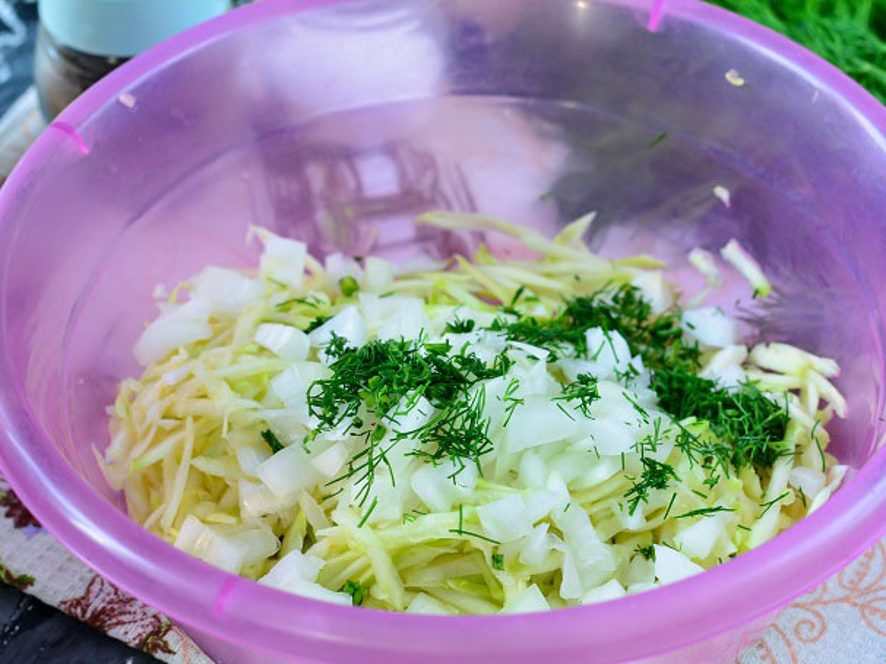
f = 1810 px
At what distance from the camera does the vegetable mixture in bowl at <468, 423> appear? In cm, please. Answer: 44 centimeters
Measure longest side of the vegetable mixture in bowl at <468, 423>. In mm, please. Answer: 185 millimeters
